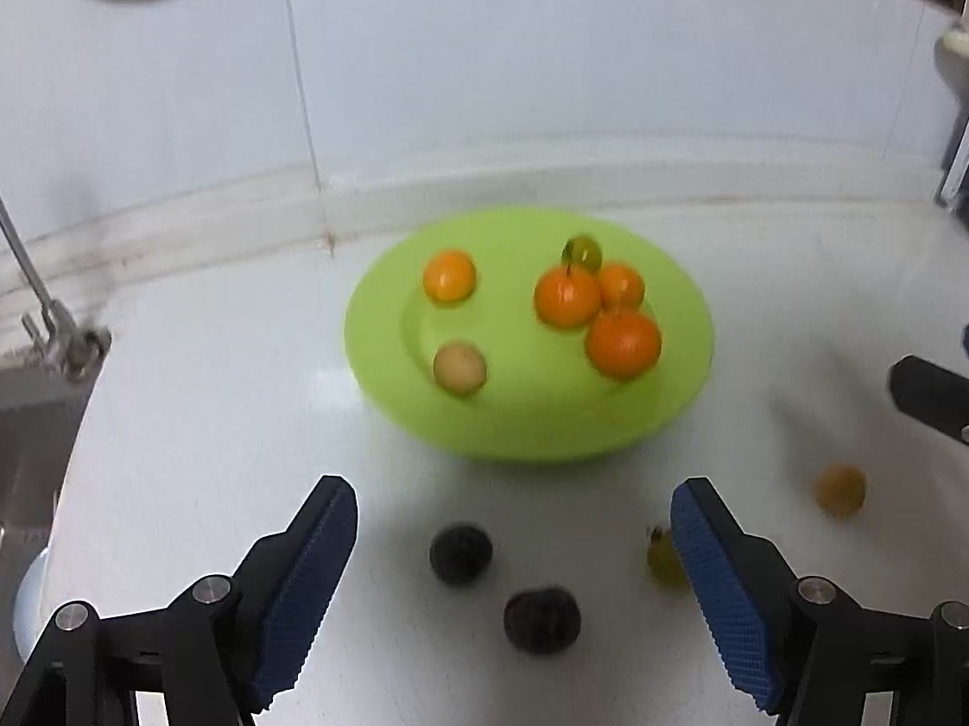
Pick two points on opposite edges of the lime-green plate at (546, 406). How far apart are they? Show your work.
Actual size ≈ 21.3 cm
Edge pixels: (345, 334), (712, 334)
Size in the image = 712 - 345 = 367 px
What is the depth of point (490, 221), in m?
0.38
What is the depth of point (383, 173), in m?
0.38
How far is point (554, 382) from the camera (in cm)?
28.9
